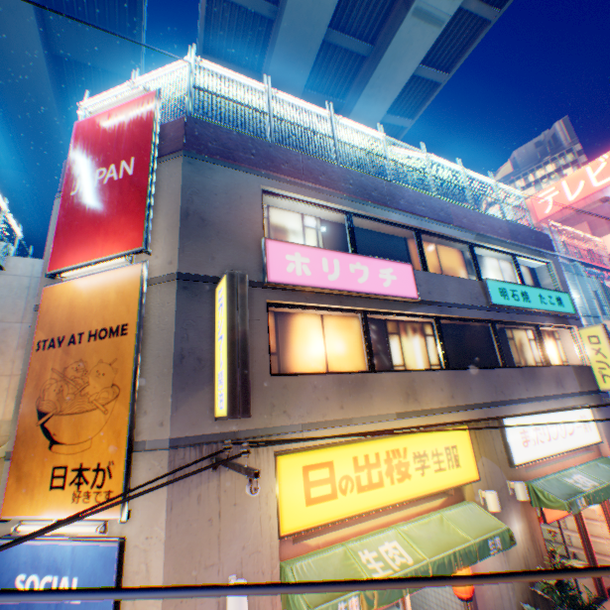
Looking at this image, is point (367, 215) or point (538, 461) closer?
point (367, 215)

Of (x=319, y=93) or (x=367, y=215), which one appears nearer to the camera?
(x=367, y=215)

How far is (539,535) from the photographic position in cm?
878

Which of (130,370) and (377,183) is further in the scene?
(377,183)

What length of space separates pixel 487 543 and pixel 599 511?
25.9ft

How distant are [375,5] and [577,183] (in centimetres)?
4127

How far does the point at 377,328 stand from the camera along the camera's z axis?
8915mm

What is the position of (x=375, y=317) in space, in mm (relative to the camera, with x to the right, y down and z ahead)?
(2008, 363, 9006)

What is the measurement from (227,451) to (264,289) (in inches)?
133

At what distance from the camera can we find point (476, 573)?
1.48 metres

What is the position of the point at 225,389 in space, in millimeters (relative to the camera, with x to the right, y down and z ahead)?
(-1289, 1369, 5195)

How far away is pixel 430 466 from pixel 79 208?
10232 millimetres

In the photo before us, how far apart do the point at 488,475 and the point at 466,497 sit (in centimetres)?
109

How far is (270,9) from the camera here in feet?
49.6

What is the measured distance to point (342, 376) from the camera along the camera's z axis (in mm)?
7170

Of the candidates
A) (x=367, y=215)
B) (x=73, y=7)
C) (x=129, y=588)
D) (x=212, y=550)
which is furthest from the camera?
(x=73, y=7)

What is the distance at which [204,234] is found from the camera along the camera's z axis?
22.1ft

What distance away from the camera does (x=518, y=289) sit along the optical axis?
38.7ft

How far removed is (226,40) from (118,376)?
18.7 meters

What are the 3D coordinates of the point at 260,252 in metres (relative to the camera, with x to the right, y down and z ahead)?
(-1.01, -1.20, 7.21)

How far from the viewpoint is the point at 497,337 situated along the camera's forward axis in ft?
34.6

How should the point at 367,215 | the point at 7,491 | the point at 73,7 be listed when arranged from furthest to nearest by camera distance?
the point at 73,7 > the point at 367,215 > the point at 7,491

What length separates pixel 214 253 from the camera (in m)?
6.69
